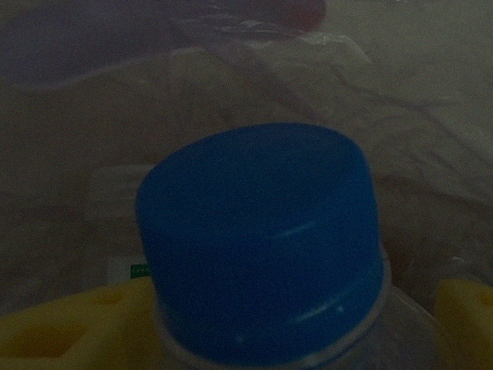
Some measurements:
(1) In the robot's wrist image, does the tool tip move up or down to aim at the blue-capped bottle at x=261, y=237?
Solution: Up.
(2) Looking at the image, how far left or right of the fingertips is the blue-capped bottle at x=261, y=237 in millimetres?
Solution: 5 millimeters to the left.
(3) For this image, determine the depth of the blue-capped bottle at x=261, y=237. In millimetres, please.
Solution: 57 millimeters.
